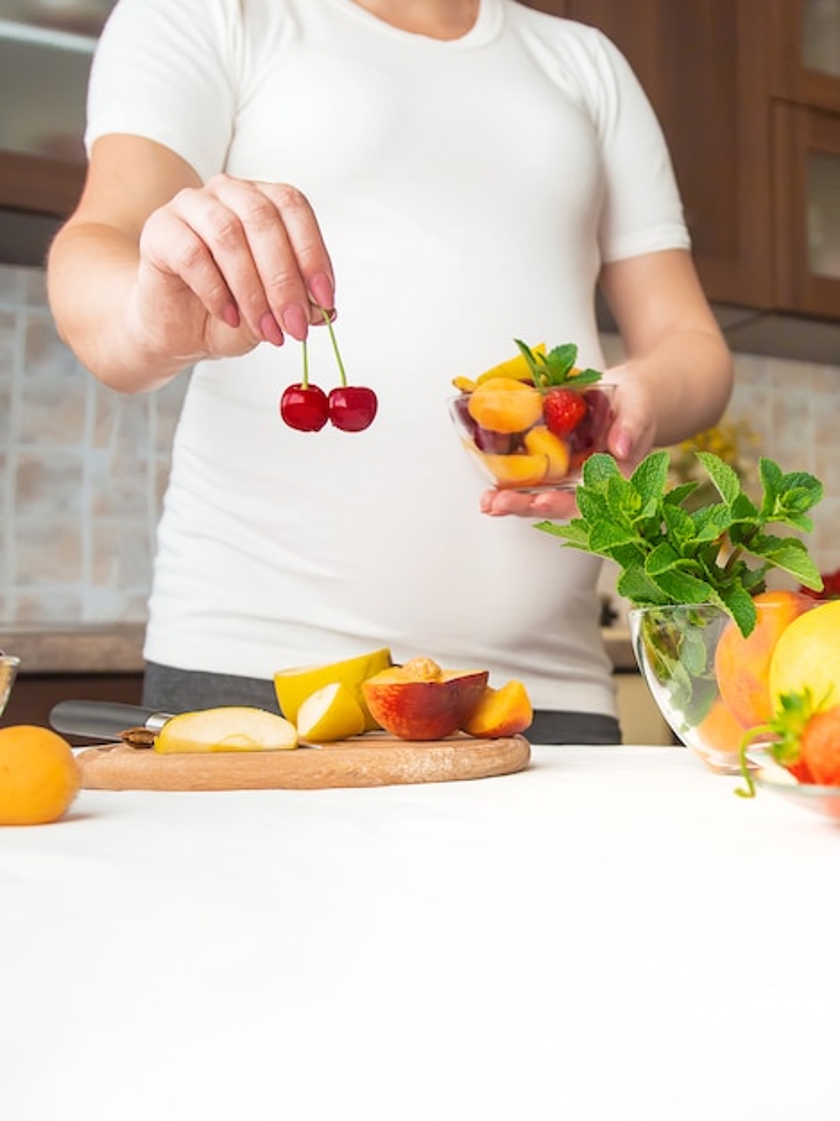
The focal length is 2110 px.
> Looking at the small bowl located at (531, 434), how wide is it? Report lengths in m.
My estimate is 0.10 metres.
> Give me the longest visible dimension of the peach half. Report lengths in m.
Around 0.07 metres, longest side.
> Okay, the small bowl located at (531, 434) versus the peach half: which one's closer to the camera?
The peach half, it seems.
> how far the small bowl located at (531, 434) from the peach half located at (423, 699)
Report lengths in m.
About 0.29 metres.
